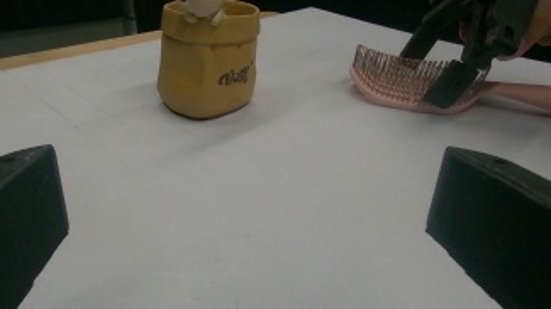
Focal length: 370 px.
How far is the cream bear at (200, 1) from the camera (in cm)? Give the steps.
Physical size ≈ 3.0 cm
Edges: (178, 1), (222, 1)
Apparent size = 222 - 178 = 44 px
Distance = focal length · physical size / apparent size = 370 · 3.0 / 44 = 25.2 cm
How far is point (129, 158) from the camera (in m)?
0.25
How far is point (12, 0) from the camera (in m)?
1.48
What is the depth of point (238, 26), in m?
0.27
